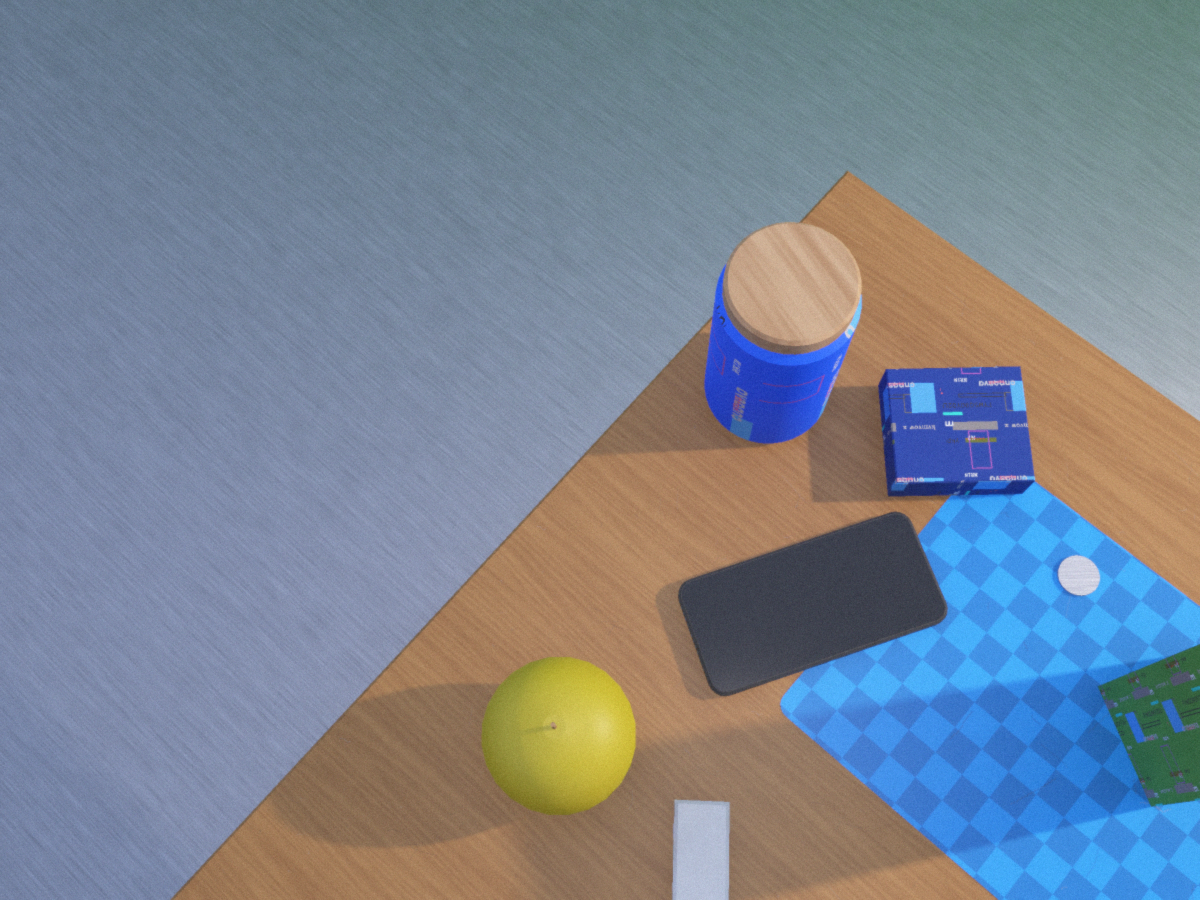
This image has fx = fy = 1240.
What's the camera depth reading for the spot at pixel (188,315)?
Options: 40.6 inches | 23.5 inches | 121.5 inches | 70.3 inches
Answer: 70.3 inches
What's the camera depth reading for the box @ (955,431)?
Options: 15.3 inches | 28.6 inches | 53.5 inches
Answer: 28.6 inches
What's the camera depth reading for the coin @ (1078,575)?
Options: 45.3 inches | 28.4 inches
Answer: 28.4 inches
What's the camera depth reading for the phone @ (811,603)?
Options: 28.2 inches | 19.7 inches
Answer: 28.2 inches
